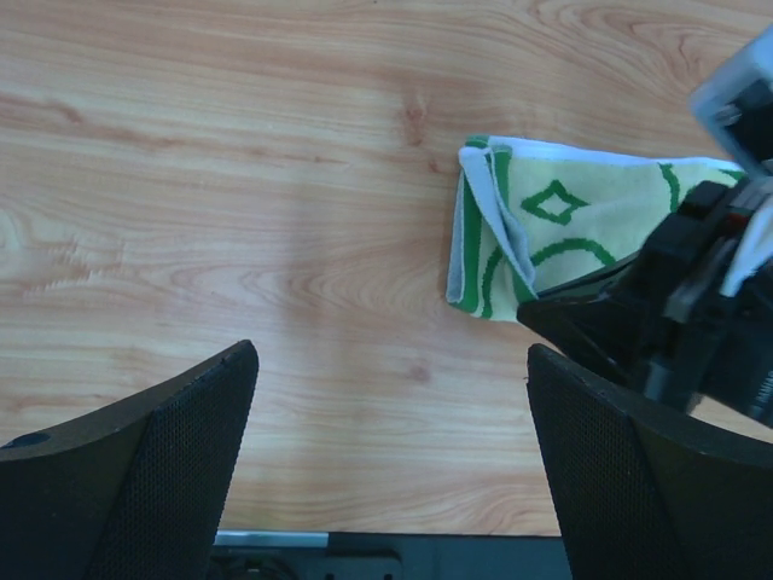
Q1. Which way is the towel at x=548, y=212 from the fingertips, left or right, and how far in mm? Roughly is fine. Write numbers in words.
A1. right one hundred four millimetres

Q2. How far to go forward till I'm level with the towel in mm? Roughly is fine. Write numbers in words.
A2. one hundred sixty-six millimetres

